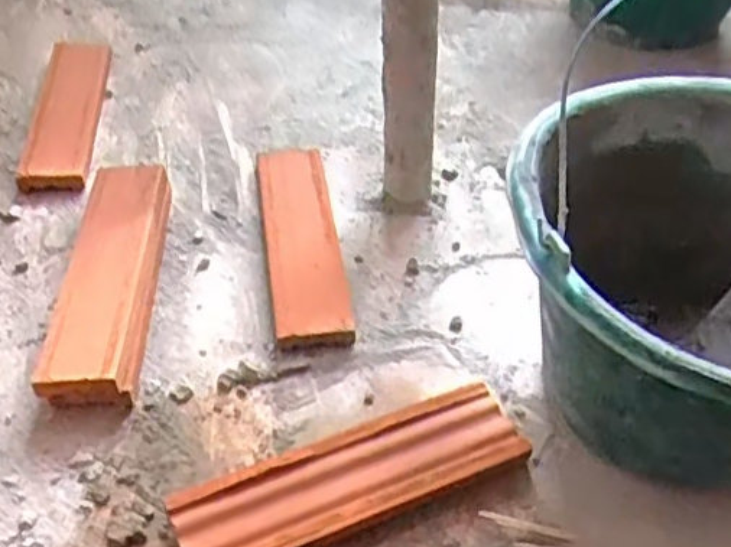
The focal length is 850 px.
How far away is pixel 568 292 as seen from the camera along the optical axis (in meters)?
0.44

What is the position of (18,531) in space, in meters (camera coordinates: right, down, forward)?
(-0.218, 0.162, 0.523)

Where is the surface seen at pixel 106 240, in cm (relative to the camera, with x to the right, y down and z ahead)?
(-19.8, -2.5, 63.9)

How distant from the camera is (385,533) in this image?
530mm

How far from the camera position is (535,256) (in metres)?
0.45

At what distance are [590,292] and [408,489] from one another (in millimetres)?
181

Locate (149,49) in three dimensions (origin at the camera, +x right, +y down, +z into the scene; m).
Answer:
(-0.230, -0.238, 0.888)

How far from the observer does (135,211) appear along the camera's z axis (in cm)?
66.0

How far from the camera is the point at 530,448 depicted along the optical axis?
1.839ft

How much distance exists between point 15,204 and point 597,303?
20.41 inches

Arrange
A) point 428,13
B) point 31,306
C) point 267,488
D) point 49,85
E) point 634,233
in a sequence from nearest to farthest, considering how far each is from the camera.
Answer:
point 267,488 → point 428,13 → point 31,306 → point 634,233 → point 49,85

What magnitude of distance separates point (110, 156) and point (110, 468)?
13.31 inches

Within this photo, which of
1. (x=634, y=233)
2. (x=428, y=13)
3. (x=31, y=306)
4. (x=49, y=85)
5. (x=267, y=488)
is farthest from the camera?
(x=49, y=85)

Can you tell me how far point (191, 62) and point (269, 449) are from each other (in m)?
0.48

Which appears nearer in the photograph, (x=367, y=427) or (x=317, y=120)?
(x=367, y=427)

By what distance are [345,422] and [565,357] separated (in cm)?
16.0

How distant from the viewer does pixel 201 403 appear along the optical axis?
593 mm

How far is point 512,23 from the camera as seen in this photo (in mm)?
862

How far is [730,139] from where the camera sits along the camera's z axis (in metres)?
0.56

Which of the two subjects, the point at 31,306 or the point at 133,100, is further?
the point at 133,100

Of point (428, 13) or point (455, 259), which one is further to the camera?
point (455, 259)

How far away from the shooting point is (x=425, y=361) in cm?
62.2

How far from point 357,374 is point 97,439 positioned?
0.19m
